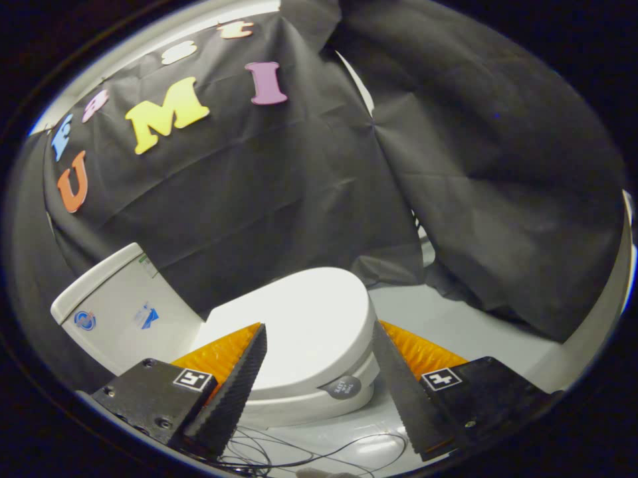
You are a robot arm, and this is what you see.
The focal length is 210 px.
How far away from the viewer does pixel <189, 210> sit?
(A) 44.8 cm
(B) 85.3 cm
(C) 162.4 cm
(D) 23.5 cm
B
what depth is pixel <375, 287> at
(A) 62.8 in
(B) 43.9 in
B
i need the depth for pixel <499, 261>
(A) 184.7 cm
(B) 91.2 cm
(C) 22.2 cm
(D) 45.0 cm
D
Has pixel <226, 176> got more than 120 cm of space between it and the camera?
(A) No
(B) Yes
A
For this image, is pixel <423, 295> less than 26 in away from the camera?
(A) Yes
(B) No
B
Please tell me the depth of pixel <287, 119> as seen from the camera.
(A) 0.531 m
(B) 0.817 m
B
